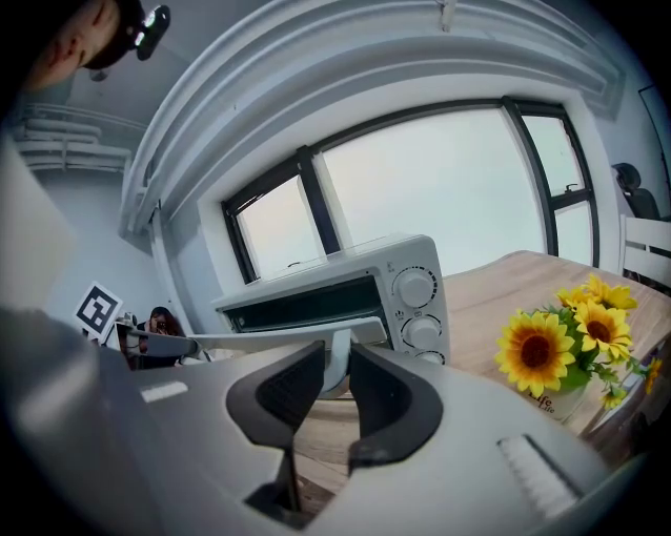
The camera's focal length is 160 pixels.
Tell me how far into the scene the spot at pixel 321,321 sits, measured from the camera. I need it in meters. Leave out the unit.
0.245
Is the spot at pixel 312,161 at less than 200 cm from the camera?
yes
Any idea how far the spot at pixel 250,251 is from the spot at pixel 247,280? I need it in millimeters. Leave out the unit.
263
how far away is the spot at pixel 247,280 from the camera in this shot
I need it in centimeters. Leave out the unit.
134.4
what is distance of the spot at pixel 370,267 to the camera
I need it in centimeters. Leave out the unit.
18.3
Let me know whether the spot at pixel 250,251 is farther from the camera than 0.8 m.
yes
